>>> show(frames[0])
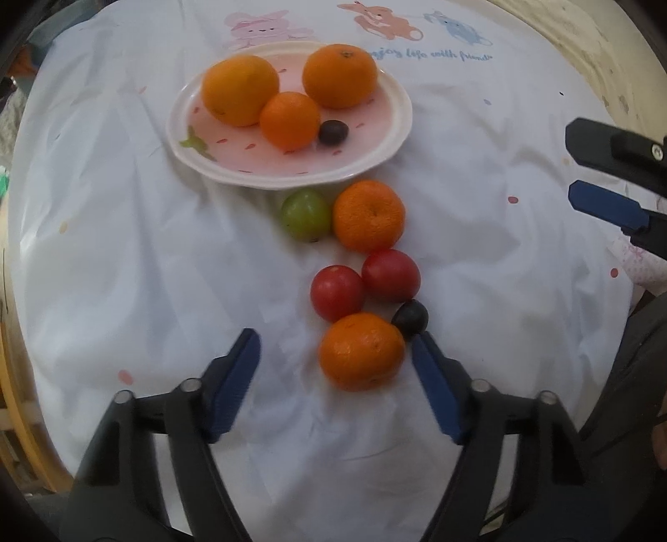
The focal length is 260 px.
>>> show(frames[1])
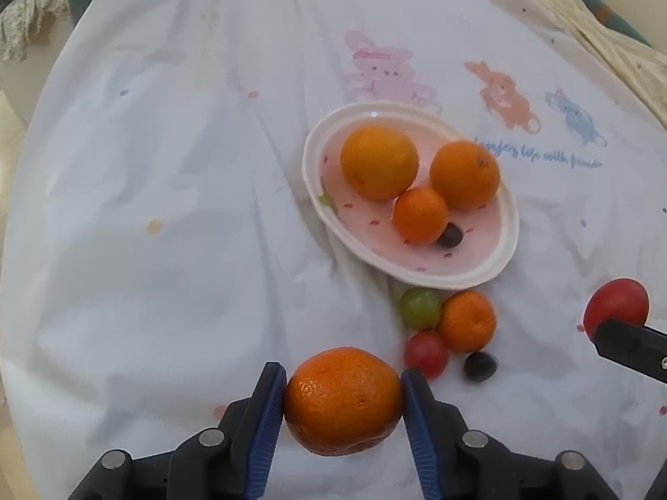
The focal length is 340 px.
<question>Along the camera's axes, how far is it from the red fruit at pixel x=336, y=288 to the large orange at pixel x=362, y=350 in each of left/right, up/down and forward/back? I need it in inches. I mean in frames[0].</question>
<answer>0.4 right, 1.0 down and 0.8 back</answer>
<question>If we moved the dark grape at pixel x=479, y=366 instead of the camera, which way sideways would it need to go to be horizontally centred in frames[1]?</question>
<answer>left</answer>
